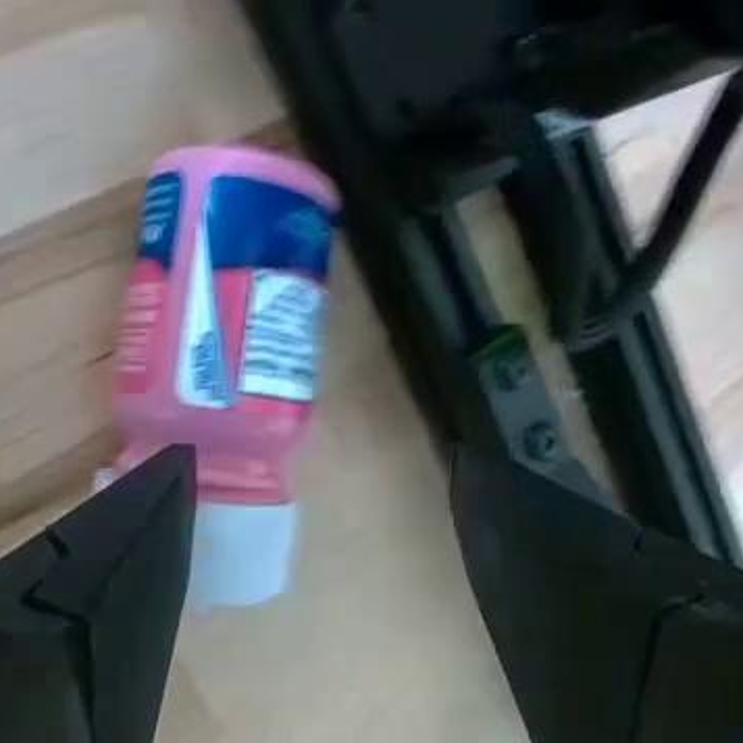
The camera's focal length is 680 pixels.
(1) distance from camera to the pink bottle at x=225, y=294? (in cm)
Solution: 11.7 cm
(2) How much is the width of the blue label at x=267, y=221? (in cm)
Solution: 1.5 cm
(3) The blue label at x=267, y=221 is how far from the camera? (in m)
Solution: 0.120 m
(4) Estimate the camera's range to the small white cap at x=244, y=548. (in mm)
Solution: 122 mm
